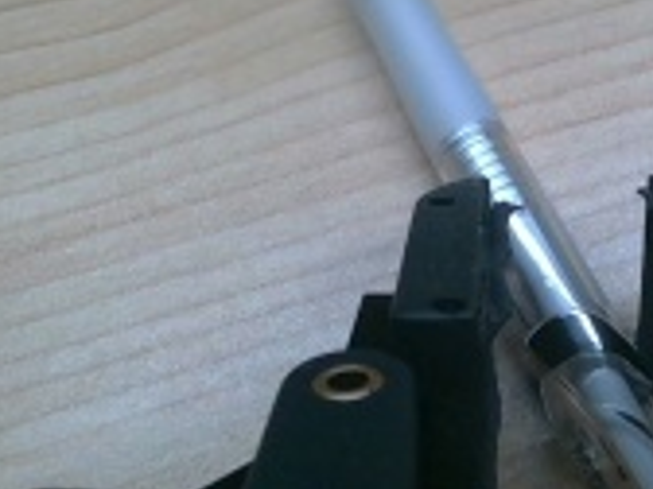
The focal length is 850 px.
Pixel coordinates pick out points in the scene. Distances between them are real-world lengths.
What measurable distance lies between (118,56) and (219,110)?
21mm

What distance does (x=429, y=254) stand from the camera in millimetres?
79

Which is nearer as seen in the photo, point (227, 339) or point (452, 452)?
point (452, 452)

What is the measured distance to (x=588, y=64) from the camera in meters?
0.128

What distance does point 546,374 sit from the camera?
87 mm

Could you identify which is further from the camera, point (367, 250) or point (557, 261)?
point (367, 250)

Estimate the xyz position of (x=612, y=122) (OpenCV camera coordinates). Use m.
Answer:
(0.043, -0.019, 0.123)

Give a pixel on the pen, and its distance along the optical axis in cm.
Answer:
(480, 149), 10.1 cm

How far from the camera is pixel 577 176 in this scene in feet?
0.392

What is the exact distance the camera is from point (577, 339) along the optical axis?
86mm

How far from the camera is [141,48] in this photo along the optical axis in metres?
0.144

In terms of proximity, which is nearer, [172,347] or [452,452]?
[452,452]

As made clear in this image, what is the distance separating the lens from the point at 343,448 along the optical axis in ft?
0.205

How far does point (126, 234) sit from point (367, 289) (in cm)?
3.6

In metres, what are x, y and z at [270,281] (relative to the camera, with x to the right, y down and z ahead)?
(-0.007, 0.005, 0.120)

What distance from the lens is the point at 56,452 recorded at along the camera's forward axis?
115 mm

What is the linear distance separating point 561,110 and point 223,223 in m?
0.053
